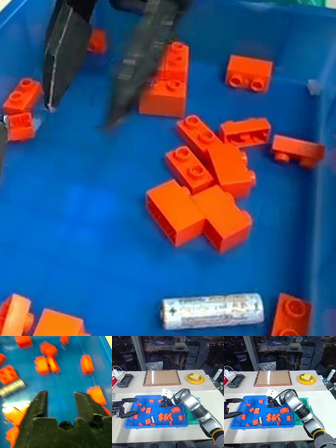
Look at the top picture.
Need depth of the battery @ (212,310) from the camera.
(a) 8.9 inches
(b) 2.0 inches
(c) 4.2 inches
a
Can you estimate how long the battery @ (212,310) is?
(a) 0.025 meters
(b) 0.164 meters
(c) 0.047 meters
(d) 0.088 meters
c
